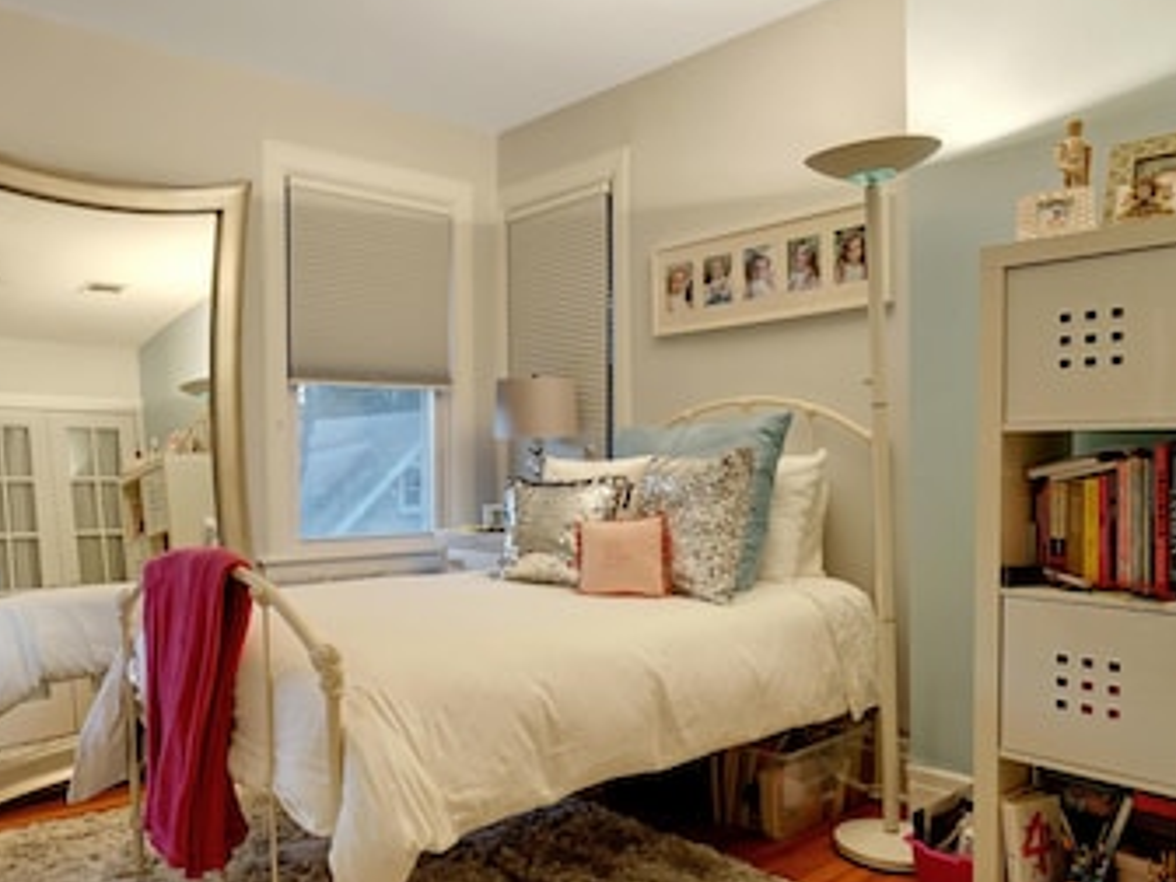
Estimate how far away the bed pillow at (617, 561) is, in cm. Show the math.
Endpoints: (577, 556), (670, 556)
Actual size ≈ 26.6 cm
Size in pixels = 670 − 577 = 93 px
Focal length ≈ 960 px
Distance from the camera = focal length × actual size ÷ size in pixels = 960 × 26.6 ÷ 93 = 274.6 cm
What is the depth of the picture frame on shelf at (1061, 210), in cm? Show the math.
Endpoints: (1015, 219), (1097, 207)
Actual size ≈ 19.2 cm
Size in pixels = √((1097 − 1015)² + (219 − 207)²) = 83 px
Distance from the camera = focal length × actual size ÷ size in pixels = 960 × 19.2 ÷ 83 = 222.1 cm
